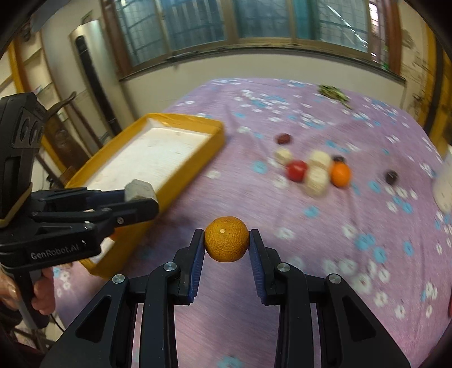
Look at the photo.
Pushing the orange at x=226, y=235 to the red tomato at x=297, y=168 moves it, in depth from the camera, farther
Horizontal move in the image needed to bring the red tomato at x=297, y=168 to the orange at x=226, y=235: left.
Vertical direction of the orange at x=226, y=235 from the red tomato at x=297, y=168 in the frame: down
